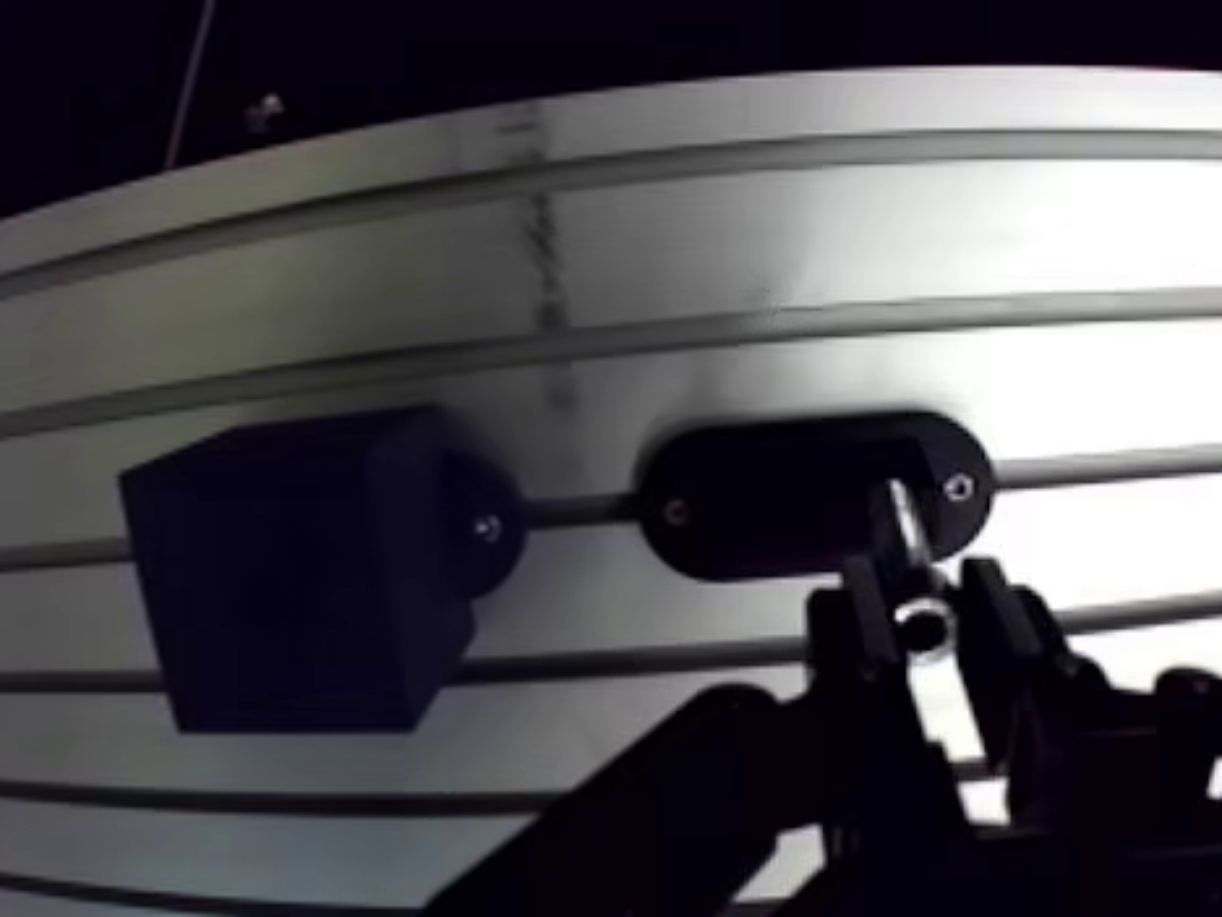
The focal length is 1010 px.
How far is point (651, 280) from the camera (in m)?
0.284
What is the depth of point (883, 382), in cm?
29.1
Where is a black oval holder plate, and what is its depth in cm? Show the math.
Position in the image: (753, 500)
Edges: (638, 510), (994, 480)
Size in pixels = √((994 - 638)² + (510 - 480)²) = 357 px
Physical size ≈ 10.4 cm
Distance = focal length · physical size / size in pixels = 1010 · 10.4 / 357 = 29.4 cm
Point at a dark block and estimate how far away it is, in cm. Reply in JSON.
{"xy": [296, 526], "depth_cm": 22.9}
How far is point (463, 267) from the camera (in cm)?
28.2
